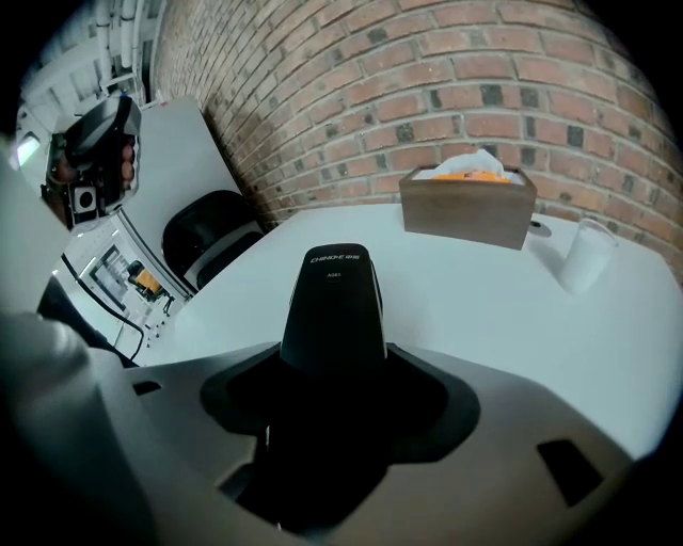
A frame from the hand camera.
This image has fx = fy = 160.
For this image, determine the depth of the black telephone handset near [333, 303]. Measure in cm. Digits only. 10.0
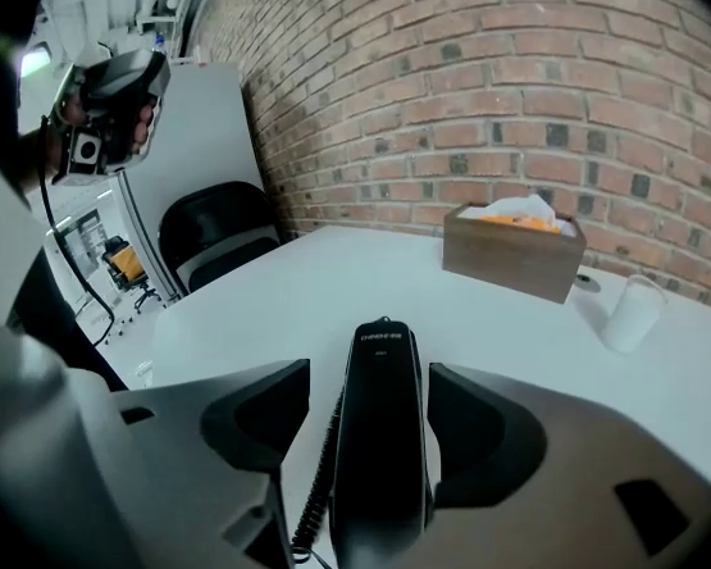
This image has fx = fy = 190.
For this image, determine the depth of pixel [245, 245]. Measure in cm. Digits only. 72.9
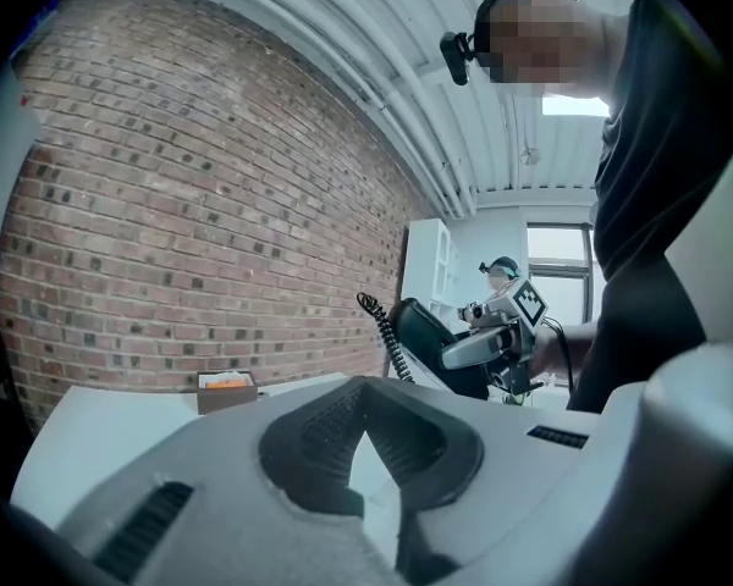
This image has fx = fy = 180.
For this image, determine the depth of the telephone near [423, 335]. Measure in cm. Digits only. 21.0
